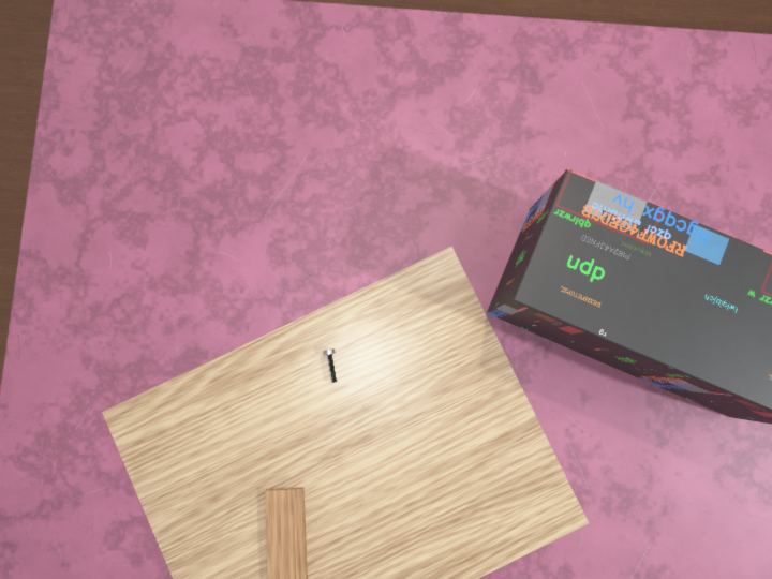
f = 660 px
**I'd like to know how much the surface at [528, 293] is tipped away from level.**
0 deg

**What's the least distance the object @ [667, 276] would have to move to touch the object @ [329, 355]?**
14 cm

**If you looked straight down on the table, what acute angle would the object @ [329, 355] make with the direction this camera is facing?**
9 deg

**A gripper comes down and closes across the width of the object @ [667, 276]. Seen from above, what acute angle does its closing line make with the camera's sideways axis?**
65 deg

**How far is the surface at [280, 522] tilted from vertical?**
90 deg

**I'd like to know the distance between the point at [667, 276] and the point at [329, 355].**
29 cm

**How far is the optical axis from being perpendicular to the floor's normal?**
84 deg

